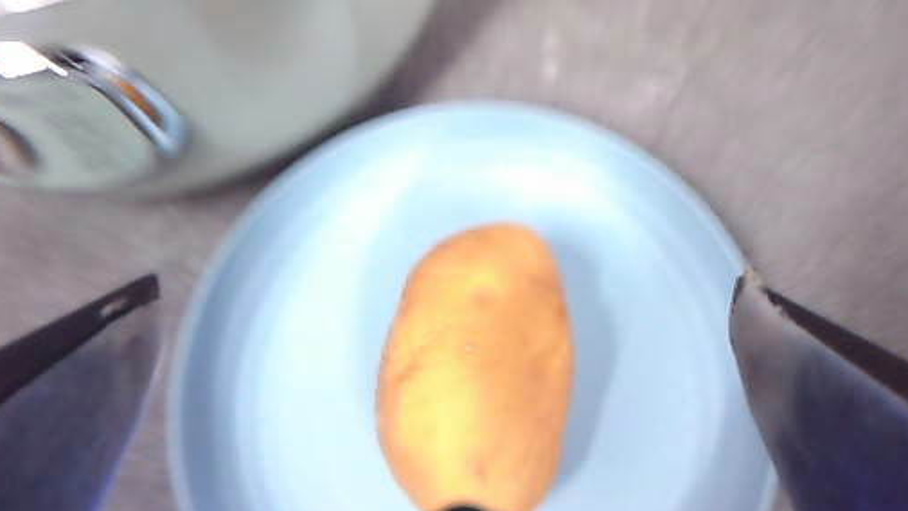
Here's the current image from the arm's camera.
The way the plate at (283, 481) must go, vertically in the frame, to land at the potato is up.
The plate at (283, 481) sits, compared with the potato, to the left in the photo.
